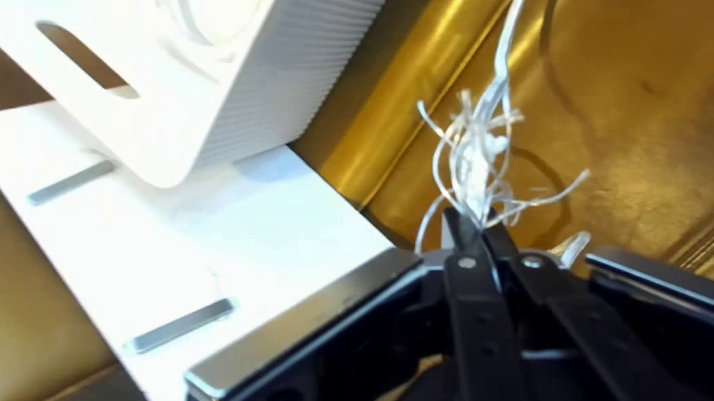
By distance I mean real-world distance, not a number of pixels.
The spot at pixel (x=226, y=322) lies at a distance from the spot at pixel (x=289, y=76) of about 16.2 centimeters.
Between the spot at pixel (x=313, y=218) and the spot at pixel (x=226, y=322), the one lying at greater depth is the spot at pixel (x=313, y=218).
Going straight from the spot at pixel (x=530, y=205) to the spot at pixel (x=129, y=213) covers 29.2 centimeters.
The spot at pixel (x=380, y=58) sits 40.1 centimeters from the camera.
Of the two, the spot at pixel (x=212, y=376) and the spot at pixel (x=530, y=205), the farther is the spot at pixel (x=530, y=205).
From the viewpoint of this photo, the spot at pixel (x=129, y=213) is 35.4 centimeters away.
The spot at pixel (x=289, y=76) has a depth from the camera of 33.7 centimeters.
